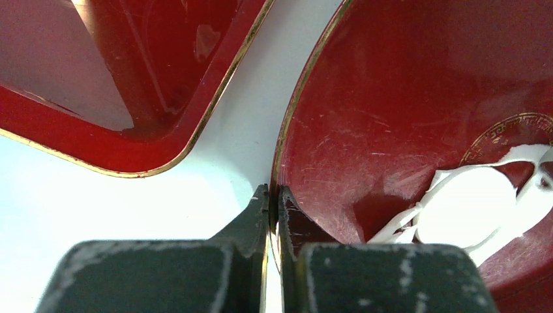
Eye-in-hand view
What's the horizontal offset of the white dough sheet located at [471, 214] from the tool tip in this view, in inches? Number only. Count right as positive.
5.0

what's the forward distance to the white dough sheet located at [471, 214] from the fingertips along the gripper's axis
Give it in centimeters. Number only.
0.5

